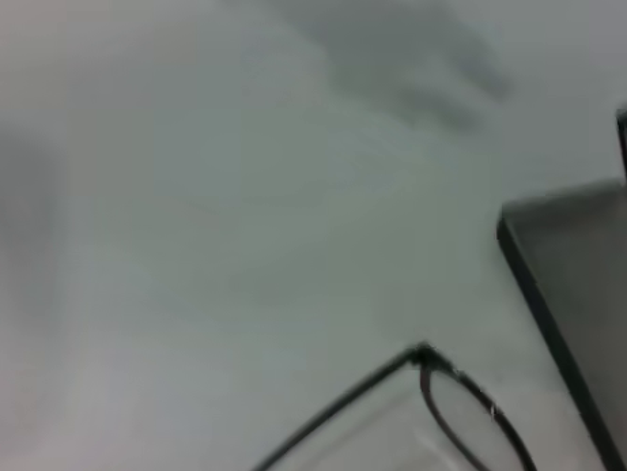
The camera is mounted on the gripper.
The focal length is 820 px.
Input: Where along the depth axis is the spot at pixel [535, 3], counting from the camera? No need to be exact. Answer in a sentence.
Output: The spot at pixel [535, 3] sits 0.46 m from the camera.
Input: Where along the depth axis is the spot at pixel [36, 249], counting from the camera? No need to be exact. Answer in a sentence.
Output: The spot at pixel [36, 249] sits 0.37 m from the camera.
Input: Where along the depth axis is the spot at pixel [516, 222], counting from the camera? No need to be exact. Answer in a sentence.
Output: The spot at pixel [516, 222] sits 0.37 m from the camera.
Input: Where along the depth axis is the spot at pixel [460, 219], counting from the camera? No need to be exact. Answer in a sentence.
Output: The spot at pixel [460, 219] sits 0.38 m from the camera.
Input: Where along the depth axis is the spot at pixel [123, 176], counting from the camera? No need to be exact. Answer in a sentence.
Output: The spot at pixel [123, 176] sits 0.40 m from the camera.
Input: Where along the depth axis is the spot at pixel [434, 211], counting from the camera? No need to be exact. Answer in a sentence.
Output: The spot at pixel [434, 211] sits 0.39 m from the camera.
